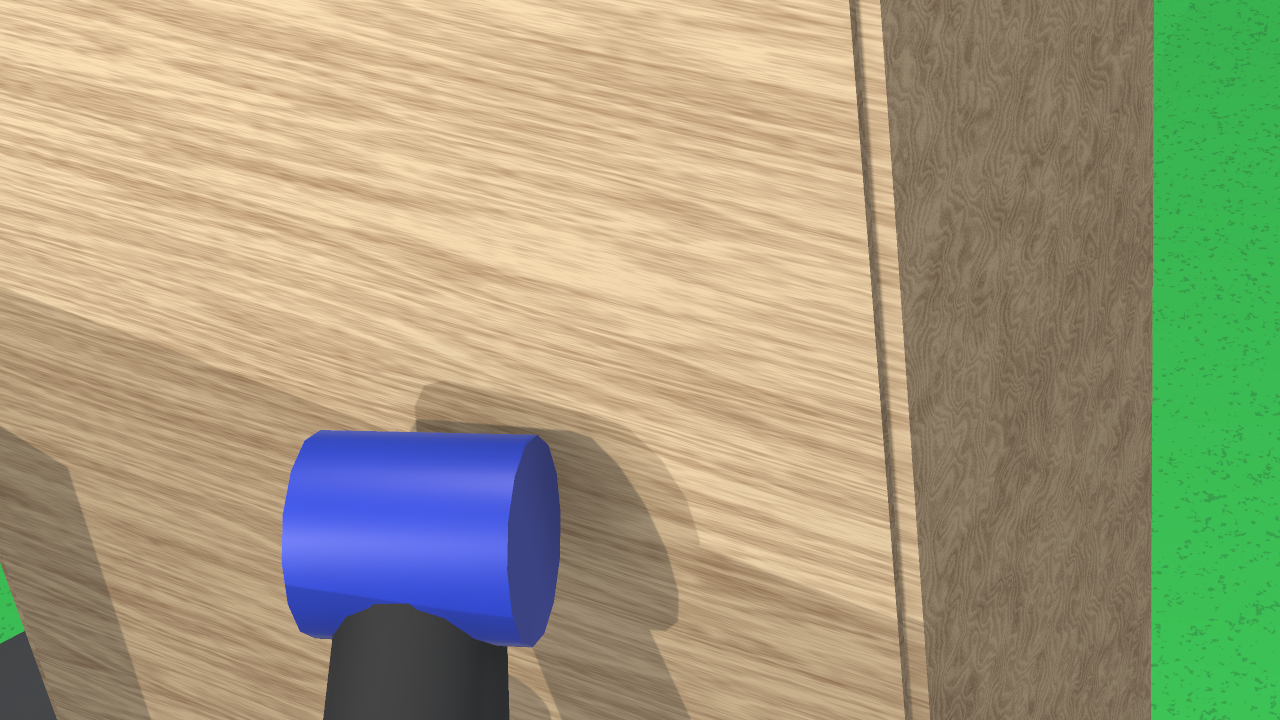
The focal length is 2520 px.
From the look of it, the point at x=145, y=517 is 42.3 in from the camera.
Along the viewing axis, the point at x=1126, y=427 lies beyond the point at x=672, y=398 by 5.7 in.
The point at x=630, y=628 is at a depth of 36.9 in.
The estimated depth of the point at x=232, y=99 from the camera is 34.7 in.
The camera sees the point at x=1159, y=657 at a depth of 88.3 in.
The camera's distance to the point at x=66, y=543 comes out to 44.2 in.
